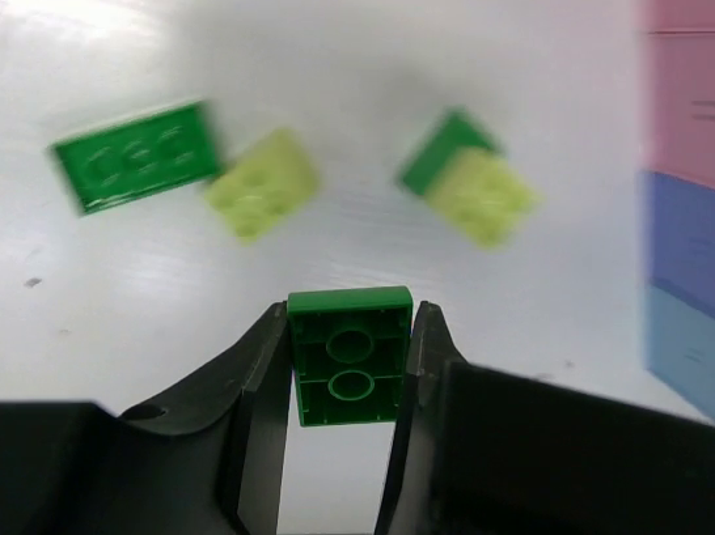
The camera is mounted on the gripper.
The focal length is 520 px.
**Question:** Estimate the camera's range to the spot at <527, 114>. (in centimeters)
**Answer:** 26.1 centimeters

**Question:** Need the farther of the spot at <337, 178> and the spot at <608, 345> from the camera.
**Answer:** the spot at <608, 345>

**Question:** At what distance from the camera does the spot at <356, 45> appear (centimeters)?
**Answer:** 22.6 centimeters

